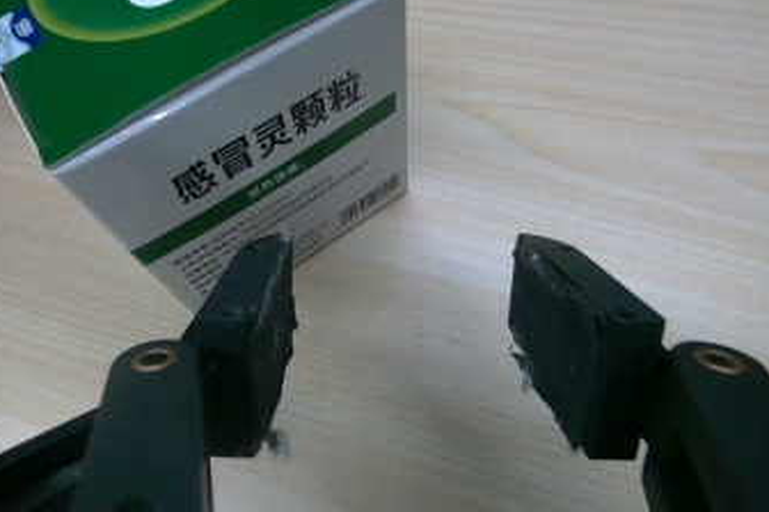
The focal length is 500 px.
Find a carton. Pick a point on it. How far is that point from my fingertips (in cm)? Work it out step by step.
Where the fingertips would meet: at (397, 275), depth ≈ 11.2 cm
Carton: at (184, 90), depth ≈ 8.7 cm
Ahead = object depth - fingertip depth = 8.7 - 11.2 = -2.5 cm
Right of the fingertips ≈ -4.0 cm
Down from the fingertips ≈ -3.5 cm
Straight-line distance = sqrt(ahead^2 + right^2 + down^2) = sqrt((-2.5)^2 + (-4.0)^2 + (-3.5)^2) = 5.9 cm
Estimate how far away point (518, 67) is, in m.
0.189
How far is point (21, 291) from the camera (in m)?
0.159
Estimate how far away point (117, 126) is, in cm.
8.4
